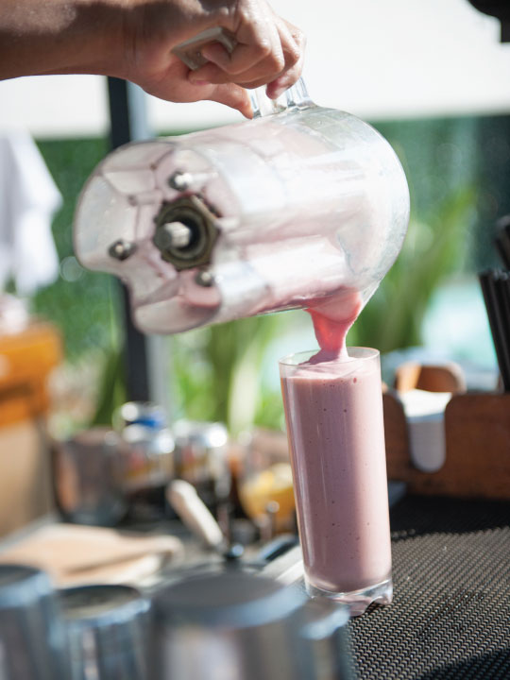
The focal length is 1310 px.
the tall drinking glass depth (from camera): 0.806 m
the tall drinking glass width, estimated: 0.057 m
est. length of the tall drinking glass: 0.158 m
